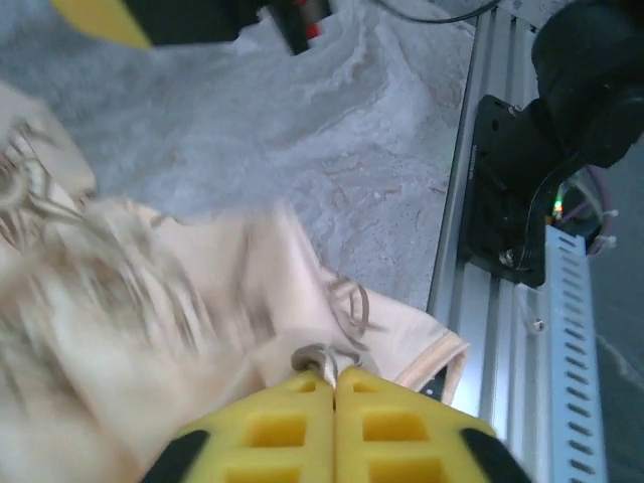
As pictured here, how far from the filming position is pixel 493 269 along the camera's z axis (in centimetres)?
28.6

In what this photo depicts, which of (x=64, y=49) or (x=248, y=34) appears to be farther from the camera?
(x=248, y=34)

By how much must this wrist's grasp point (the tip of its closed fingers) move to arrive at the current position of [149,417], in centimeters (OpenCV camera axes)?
(-7.4, 3.7, 6.8)

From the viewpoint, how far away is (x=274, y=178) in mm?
270

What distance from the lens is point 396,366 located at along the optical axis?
0.211 meters

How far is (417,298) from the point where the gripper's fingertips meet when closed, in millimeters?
176

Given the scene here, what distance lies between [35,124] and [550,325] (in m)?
0.348

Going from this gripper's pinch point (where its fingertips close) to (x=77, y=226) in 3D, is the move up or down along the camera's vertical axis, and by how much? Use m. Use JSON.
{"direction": "up", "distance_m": 0.042}

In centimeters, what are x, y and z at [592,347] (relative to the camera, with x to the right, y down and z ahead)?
(19.3, 7.7, 28.4)

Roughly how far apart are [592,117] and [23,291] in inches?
12.08

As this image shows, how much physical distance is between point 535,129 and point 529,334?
0.145 meters

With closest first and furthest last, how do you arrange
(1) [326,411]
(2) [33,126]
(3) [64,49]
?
(1) [326,411], (2) [33,126], (3) [64,49]

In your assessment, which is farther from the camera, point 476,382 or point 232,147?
point 232,147

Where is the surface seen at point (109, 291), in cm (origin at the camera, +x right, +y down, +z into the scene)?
(-9.9, 2.2, 17.8)

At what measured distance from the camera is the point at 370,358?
0.688 feet

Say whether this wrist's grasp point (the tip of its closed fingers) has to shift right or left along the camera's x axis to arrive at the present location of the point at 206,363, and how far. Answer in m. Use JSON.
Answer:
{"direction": "left", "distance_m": 0.055}

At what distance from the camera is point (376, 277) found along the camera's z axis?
10.13 inches

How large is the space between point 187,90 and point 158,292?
169mm

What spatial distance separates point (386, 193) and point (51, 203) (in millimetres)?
207

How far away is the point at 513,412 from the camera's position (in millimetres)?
240

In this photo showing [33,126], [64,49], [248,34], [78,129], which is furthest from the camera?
[248,34]

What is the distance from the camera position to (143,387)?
0.540 ft

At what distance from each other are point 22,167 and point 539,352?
32.1cm

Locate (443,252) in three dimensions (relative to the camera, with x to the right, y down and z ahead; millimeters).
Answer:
(84, 7, 285)

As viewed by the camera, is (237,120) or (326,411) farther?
(237,120)

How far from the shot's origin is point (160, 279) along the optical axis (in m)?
0.186

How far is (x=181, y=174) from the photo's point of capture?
0.817 ft
